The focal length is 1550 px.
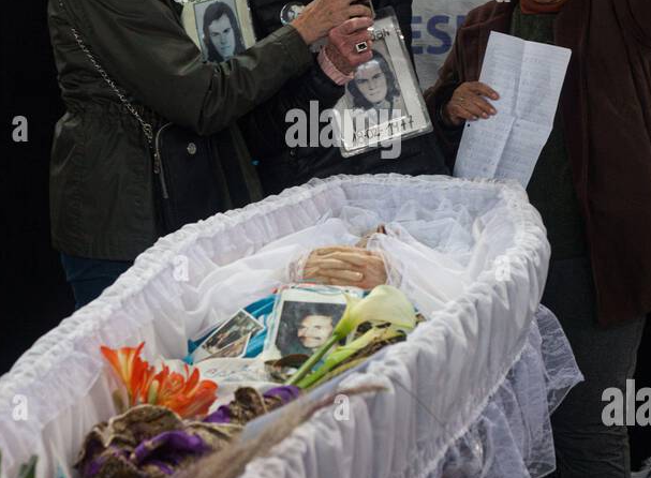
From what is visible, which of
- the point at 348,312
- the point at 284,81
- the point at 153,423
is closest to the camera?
the point at 153,423

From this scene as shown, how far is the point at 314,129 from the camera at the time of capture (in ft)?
11.3

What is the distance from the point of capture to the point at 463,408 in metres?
2.46

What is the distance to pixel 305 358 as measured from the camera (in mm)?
2514

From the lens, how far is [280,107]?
3335 mm

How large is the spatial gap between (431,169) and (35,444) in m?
1.68

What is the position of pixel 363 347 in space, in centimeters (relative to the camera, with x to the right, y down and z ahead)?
(6, 17, 244)

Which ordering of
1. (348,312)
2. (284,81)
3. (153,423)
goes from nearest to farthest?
(153,423), (348,312), (284,81)

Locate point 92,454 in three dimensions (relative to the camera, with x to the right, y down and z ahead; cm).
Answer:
(-31, 29, 208)

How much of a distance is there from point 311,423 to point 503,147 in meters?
1.52

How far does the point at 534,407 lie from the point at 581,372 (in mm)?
502

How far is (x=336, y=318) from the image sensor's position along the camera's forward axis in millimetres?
2622

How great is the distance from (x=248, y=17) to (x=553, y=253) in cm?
83

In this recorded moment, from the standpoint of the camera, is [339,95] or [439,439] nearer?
[439,439]

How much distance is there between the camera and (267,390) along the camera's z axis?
7.56 ft

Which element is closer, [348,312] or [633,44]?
[348,312]

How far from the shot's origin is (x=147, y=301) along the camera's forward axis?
256 cm

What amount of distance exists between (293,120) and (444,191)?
0.37 m

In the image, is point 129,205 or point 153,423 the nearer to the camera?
point 153,423

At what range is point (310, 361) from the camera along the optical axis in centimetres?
244

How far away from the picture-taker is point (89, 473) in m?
2.06

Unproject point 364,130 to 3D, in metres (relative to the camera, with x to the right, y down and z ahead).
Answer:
(0.08, -0.24, 3.40)

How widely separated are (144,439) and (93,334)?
273 millimetres
